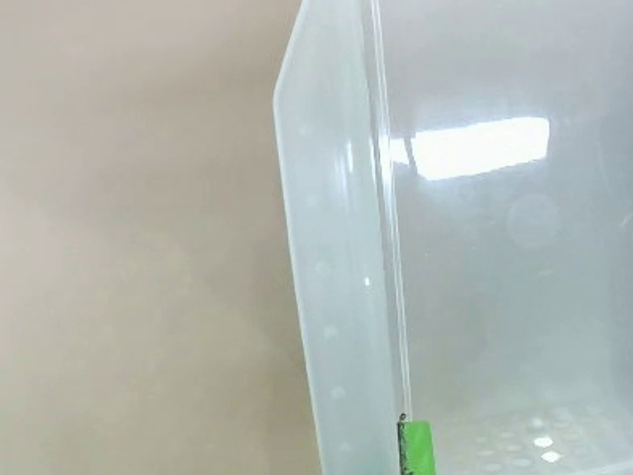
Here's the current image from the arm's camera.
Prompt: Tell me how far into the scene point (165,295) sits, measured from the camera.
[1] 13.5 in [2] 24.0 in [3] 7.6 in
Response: [3] 7.6 in

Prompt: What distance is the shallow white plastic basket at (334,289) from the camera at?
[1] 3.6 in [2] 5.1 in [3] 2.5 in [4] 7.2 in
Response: [1] 3.6 in

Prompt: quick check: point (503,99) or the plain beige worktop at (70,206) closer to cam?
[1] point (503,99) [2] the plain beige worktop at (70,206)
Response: [1] point (503,99)

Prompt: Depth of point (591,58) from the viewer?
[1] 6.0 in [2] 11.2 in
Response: [1] 6.0 in

